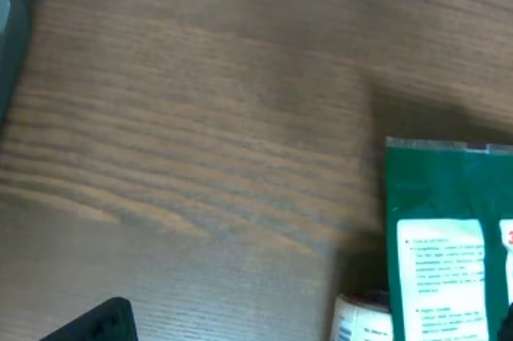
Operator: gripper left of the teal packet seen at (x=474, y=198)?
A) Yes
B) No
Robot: A
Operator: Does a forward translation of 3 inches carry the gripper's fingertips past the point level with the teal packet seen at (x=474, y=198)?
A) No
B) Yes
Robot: A
